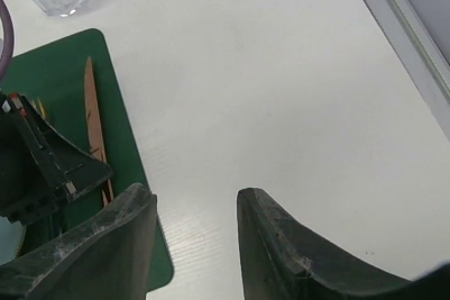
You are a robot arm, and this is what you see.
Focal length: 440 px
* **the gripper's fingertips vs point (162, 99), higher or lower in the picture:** lower
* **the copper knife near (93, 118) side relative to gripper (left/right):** left
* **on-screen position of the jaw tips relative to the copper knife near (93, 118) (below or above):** below
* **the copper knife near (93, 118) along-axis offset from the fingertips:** 9 inches
